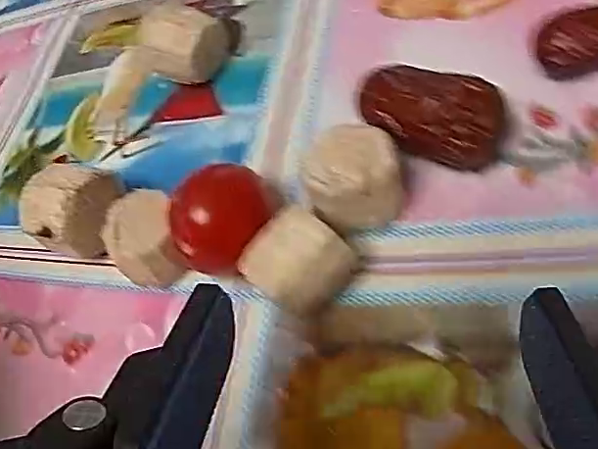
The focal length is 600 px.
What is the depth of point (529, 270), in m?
0.15
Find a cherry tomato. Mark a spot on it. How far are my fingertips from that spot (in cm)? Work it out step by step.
Where the fingertips would meet: pixel (378, 305), depth ≈ 12.9 cm
Cherry tomato: pixel (222, 204), depth ≈ 15.4 cm
Forward = object depth - fingertip depth = 15.4 - 12.9 = 2.5 cm
Right of the fingertips ≈ -4.1 cm
Down from the fingertips ≈ -1.9 cm
Straight-line distance = sqrt(forward^2 + right^2 + down^2) = sqrt(2.5^2 + (-4.1)^2 + (-1.9)^2) = 5.2 cm
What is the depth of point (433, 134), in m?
0.16
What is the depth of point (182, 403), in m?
0.08
